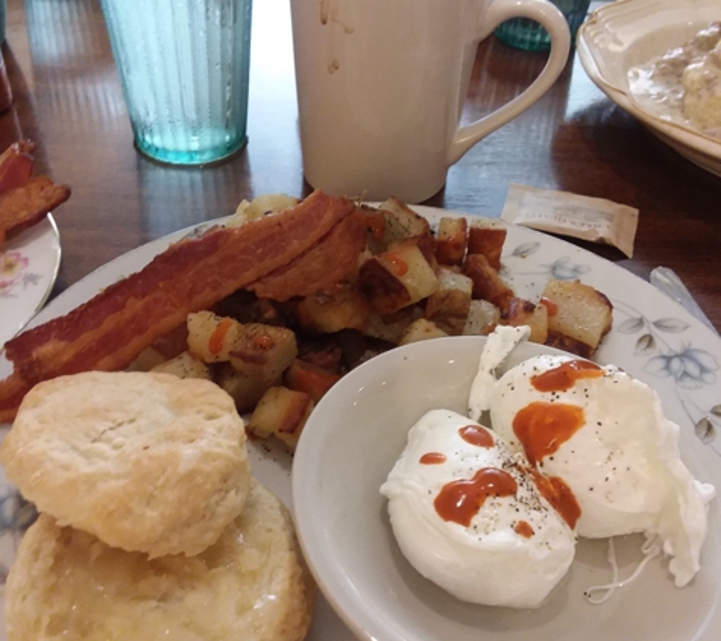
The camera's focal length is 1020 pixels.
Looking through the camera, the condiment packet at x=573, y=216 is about 18.3 inches away.
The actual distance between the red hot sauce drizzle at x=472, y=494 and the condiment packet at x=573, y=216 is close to 7.7 inches.
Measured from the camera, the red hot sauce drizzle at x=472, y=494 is 12.2 inches away.
